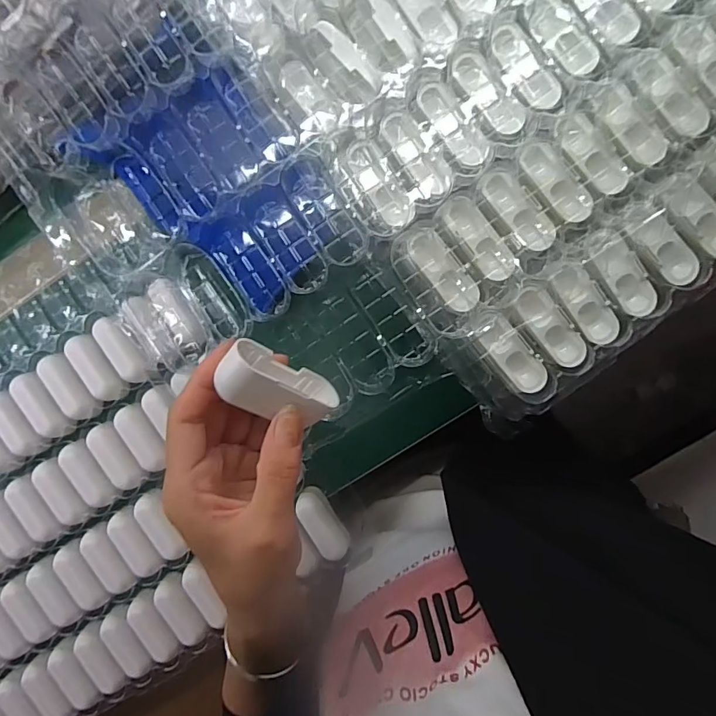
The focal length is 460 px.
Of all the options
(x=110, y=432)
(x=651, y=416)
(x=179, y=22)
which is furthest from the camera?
(x=651, y=416)

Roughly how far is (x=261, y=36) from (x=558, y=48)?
19.9 centimetres

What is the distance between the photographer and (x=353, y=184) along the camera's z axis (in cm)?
31.8

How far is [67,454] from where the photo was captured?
1.339 feet

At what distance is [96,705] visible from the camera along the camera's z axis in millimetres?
429

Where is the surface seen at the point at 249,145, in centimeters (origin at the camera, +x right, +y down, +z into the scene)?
(-7.2, -14.1, 30.7)

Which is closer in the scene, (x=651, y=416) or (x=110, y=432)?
(x=110, y=432)

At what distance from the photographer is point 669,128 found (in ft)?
1.004

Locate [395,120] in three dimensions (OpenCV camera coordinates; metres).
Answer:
(0.026, -0.164, 0.319)

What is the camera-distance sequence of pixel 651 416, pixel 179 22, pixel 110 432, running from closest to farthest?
1. pixel 179 22
2. pixel 110 432
3. pixel 651 416

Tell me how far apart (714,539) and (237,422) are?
879 mm

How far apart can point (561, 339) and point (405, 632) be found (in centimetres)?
21.7

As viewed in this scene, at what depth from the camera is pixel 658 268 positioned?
12.42 inches

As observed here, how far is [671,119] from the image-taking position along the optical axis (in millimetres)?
308

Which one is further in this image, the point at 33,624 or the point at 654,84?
the point at 33,624

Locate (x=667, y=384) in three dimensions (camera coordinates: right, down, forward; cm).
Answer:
(75.7, 6.5, 113.2)

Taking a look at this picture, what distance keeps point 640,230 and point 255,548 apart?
313 mm

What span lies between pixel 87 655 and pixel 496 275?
1.597 ft

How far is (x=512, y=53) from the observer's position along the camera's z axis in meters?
0.312

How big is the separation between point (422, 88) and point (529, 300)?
0.163m

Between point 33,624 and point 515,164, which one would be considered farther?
point 33,624

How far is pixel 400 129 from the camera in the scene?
0.320m

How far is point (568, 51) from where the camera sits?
309mm
